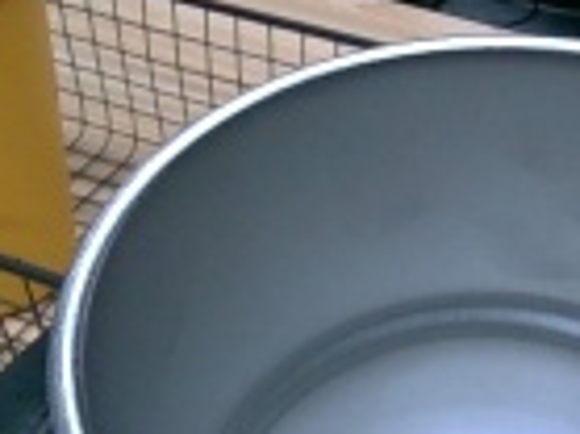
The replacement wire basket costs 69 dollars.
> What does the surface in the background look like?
It is a light brown surface that looks like wood, seen through a dark wire mesh.
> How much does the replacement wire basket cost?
The replacement wire basket costs 69 dollars.
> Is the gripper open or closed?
No gripper can be clearly seen in this photo, so it isn't possible to tell.
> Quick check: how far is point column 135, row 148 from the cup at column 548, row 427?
303 mm
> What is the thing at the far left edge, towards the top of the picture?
Something flat and yellow
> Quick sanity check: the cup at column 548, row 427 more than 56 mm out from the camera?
yes
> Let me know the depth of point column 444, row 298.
111 mm
